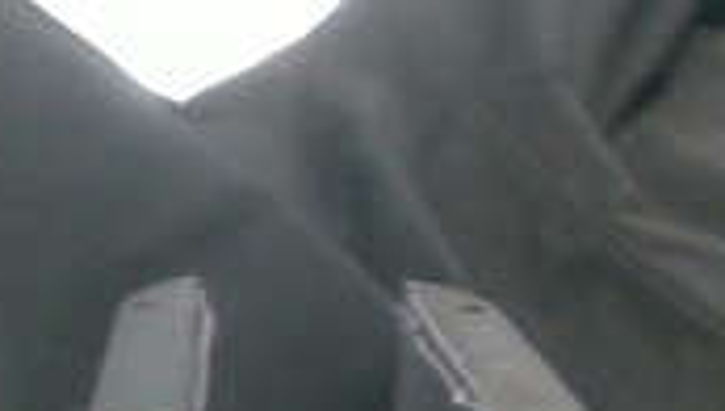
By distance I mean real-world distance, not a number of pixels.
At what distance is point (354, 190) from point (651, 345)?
0.075m

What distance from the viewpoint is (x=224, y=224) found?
0.170 metres

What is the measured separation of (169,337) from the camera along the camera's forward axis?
89 millimetres

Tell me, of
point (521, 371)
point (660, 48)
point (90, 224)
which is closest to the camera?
point (521, 371)

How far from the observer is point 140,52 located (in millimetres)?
279

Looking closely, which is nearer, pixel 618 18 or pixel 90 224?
pixel 90 224

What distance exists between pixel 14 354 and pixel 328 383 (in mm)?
56

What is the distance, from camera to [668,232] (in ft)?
0.720

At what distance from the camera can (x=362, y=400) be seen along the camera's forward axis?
16.2 centimetres

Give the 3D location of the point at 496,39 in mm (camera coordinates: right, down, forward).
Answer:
(34, -43, 253)

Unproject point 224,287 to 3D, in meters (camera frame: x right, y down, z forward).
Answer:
(-0.025, 0.015, 0.164)

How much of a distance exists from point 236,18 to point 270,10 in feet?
0.037

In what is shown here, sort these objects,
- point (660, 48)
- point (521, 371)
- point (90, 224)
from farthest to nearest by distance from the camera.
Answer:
point (660, 48)
point (90, 224)
point (521, 371)

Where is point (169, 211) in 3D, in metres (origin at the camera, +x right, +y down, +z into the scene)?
(-0.036, 0.001, 0.169)

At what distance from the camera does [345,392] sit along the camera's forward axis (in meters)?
0.162

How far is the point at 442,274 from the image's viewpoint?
201mm

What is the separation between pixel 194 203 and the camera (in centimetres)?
17.0

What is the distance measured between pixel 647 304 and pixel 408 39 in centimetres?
9.8

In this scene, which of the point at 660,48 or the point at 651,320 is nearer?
the point at 651,320

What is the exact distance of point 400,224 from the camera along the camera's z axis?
21.1 centimetres

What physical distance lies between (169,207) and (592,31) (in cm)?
14.5

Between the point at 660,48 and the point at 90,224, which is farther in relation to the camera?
the point at 660,48
